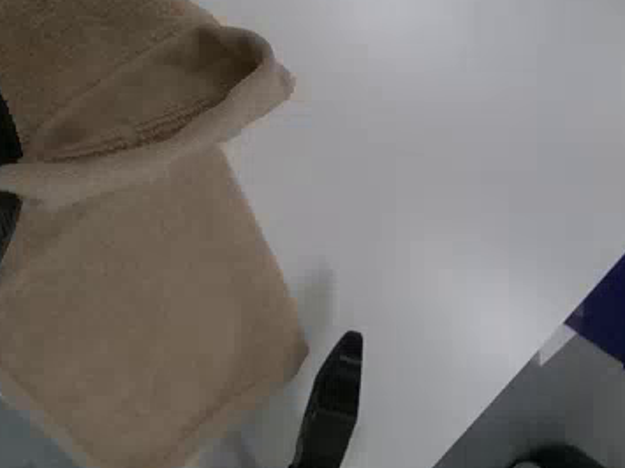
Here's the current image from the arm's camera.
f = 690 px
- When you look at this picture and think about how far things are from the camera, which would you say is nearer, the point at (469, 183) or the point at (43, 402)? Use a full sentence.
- In the comparison between the point at (469, 183) and the point at (43, 402), the closer to the camera is the point at (43, 402).
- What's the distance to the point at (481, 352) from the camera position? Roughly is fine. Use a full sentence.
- Along the camera's viewing axis, the point at (481, 352) is 0.71 m out.
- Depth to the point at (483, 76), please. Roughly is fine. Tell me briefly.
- The point at (483, 76) sits 0.52 m from the camera.
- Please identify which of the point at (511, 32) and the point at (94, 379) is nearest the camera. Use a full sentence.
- In the comparison between the point at (511, 32) and the point at (94, 379), the closer to the camera is the point at (94, 379).
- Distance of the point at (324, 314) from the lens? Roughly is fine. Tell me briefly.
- The depth of the point at (324, 314) is 0.52 m.
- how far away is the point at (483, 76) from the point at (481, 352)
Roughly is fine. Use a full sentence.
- The real-world distance between the point at (481, 352) and the point at (483, 76) is approximately 0.30 m.
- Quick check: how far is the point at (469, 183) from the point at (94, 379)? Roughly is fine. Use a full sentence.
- The direct distance between the point at (469, 183) and the point at (94, 379) works out to 0.33 m.
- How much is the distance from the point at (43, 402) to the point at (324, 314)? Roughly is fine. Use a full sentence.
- In the real scene, the point at (43, 402) and the point at (324, 314) are separated by 0.22 m, point to point.
